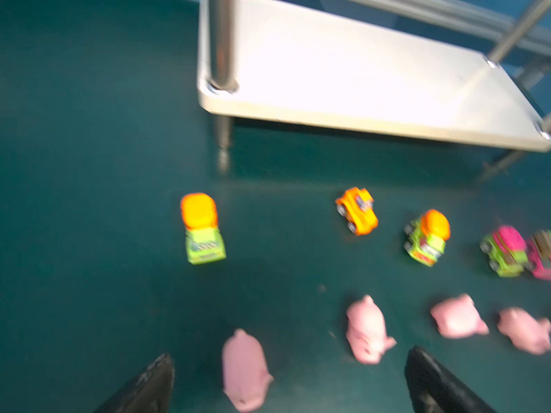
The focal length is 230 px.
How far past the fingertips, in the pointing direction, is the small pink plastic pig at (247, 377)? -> Estimated 38 millimetres.
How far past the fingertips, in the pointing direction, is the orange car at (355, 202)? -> Estimated 171 millimetres.
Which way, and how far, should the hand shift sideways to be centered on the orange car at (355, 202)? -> 75 millimetres to the right, more or less.
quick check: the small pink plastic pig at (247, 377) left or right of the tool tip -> Should be left.
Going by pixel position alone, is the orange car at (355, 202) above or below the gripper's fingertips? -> In the photo, the orange car at (355, 202) is above the gripper's fingertips.
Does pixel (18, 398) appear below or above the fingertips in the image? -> In the image, pixel (18, 398) is below the fingertips.
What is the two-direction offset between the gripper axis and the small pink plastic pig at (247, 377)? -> Go 26 millimetres to the left and 70 millimetres down.
